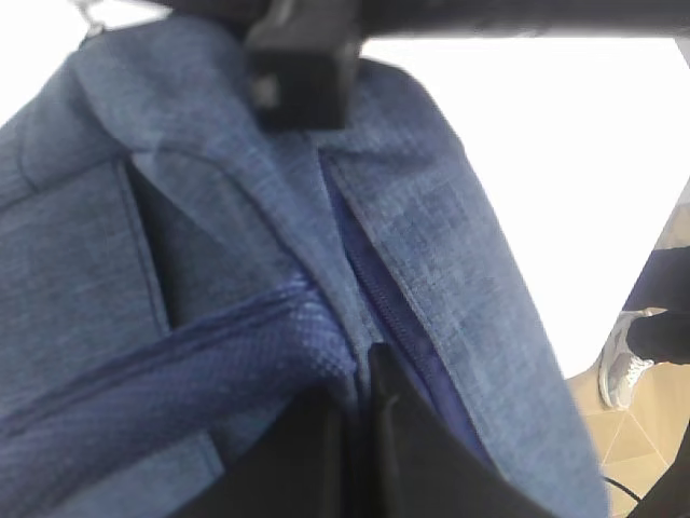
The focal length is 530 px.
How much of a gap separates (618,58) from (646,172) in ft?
0.376

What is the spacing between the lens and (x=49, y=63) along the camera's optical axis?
0.254 m

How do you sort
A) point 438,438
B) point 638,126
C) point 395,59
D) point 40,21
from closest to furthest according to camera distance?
point 438,438
point 40,21
point 395,59
point 638,126

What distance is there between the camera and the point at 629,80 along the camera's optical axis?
0.532 m

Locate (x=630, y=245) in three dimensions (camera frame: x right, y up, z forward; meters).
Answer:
(0.264, -0.004, 0.496)

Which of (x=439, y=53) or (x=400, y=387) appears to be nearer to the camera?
(x=400, y=387)

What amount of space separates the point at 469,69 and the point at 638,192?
0.756ft

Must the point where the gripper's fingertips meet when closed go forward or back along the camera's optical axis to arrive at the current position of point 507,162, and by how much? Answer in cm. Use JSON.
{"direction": "forward", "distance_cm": 30.1}

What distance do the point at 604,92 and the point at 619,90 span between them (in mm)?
27

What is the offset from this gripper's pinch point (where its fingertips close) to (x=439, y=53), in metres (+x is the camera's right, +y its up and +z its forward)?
(0.067, 0.175, 0.275)

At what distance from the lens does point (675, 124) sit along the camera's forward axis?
574 mm

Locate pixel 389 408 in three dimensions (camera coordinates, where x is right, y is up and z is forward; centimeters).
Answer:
(0.7, -2.8, 8.8)

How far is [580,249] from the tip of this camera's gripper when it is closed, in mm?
390

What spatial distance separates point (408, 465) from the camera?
7.2 cm

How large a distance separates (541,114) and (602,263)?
0.463 feet

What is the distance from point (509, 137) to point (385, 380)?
14.47 inches

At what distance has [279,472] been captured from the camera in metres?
0.070

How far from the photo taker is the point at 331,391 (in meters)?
0.093

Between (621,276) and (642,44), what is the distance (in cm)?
25.4

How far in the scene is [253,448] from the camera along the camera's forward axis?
0.077m

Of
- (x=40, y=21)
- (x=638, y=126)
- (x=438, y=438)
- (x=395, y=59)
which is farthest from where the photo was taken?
(x=638, y=126)

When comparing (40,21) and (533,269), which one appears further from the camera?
(533,269)

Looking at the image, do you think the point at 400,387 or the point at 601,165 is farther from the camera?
the point at 601,165

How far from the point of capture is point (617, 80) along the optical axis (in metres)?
0.520

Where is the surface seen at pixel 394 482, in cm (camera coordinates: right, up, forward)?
(0.6, -3.1, 6.8)

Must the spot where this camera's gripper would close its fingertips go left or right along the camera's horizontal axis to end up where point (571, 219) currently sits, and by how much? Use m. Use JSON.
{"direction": "right", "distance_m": 0.190}

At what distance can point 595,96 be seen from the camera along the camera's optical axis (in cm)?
49.5
